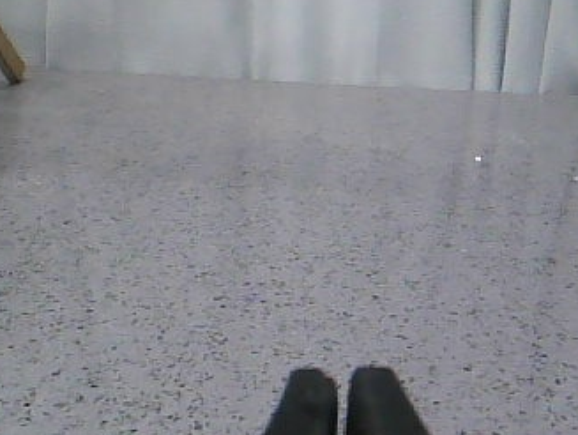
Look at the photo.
[request] How far away does the spot at pixel (485,244) sit from the point where this was shot?
[reply] around 17.2 inches
[request] What depth would a depth sensor at the camera report for the spot at pixel (463,320)?
[reply] around 14.2 inches
[request] dist the spot at pixel (289,303) to the spot at pixel (274,329)?
[reply] around 0.9 inches
